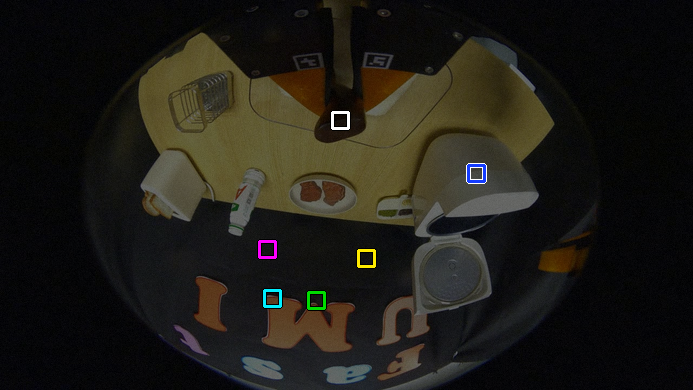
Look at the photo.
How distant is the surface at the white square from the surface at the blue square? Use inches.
About 9.2 inches.
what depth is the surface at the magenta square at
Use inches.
About 24.2 inches.
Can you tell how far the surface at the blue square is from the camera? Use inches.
About 8.1 inches.
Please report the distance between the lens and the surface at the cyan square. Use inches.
About 19.7 inches.
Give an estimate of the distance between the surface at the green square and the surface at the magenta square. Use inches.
About 11.9 inches.
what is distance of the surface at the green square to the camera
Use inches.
About 21.2 inches.
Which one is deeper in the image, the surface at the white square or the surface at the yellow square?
The surface at the yellow square.
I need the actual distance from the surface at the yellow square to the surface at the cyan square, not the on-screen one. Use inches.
About 17.1 inches.
